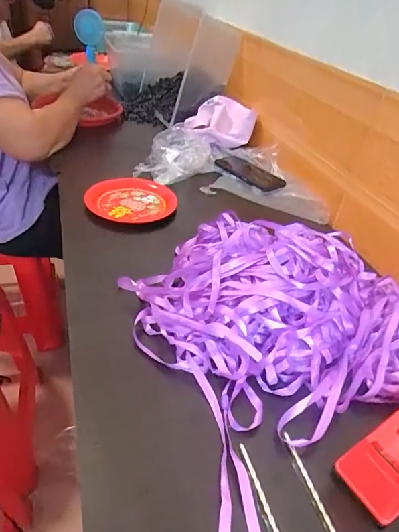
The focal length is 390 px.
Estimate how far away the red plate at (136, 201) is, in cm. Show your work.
Opposite edges: (83, 200), (177, 201)
Actual size: about 18.0 cm
Size in the image = sqrt((177 - 83)^2 + (201 - 200)^2) = 94 px
Distance from the camera = focal length * actual size / size in the image = 390 * 18.0 / 94 = 74.7 cm
